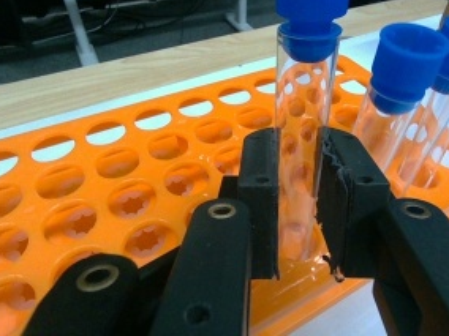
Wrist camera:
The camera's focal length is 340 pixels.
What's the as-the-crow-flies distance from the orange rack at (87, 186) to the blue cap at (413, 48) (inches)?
Looks like 4.9 inches.
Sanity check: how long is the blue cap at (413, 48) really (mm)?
It comes to about 21 millimetres.
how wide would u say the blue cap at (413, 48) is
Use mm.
roughly 14 millimetres
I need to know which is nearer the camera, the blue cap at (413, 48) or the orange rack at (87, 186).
The closer one is the blue cap.
